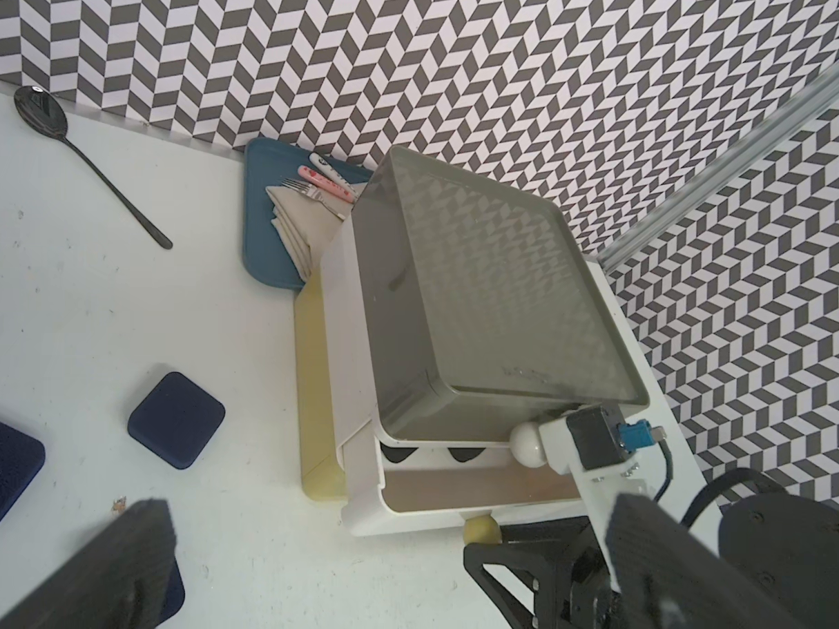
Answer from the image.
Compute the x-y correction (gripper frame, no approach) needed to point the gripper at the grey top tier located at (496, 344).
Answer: 3.4 in right, 4.3 in down
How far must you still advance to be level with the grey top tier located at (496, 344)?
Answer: 7.5 in
